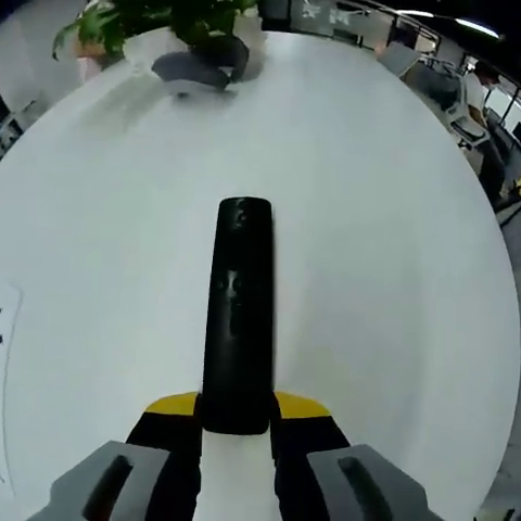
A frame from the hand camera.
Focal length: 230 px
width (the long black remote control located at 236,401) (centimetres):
3.5
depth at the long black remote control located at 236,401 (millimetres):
105
